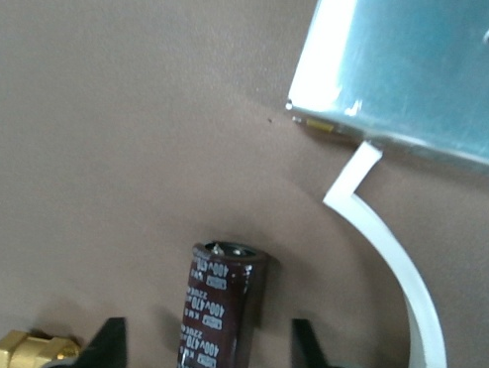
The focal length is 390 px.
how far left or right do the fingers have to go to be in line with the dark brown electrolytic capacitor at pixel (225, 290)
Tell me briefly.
Probably 0.008m to the right.
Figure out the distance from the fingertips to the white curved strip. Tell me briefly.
My estimate: 0.086m.
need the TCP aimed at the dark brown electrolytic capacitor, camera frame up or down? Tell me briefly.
Move the hand up.
